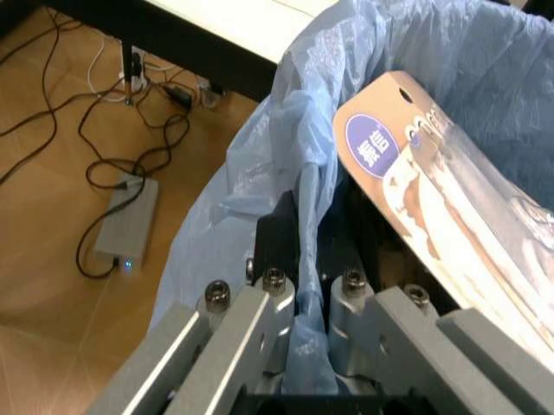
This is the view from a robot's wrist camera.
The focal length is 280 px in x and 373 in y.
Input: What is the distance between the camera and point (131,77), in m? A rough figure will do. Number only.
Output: 1.15
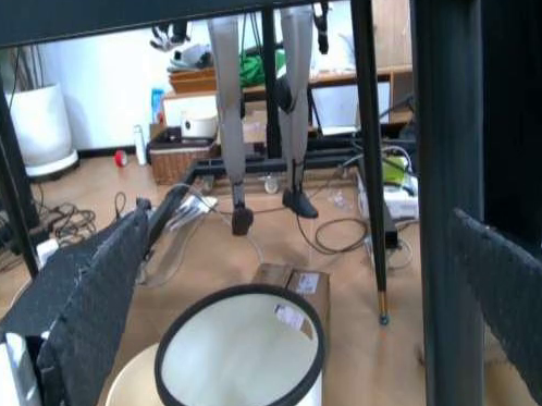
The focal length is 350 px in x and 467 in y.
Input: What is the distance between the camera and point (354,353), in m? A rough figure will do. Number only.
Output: 1.04
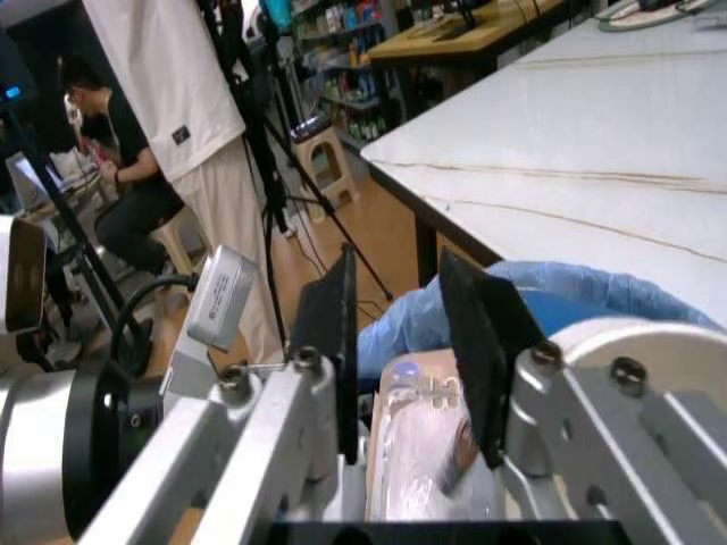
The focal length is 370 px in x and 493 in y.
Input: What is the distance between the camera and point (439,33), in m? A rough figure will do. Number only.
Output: 1.65
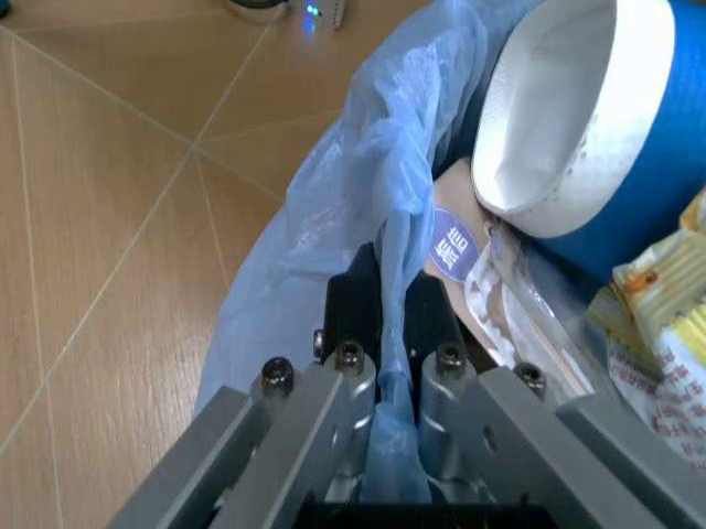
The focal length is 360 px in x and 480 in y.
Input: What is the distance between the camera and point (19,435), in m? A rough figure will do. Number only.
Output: 0.26
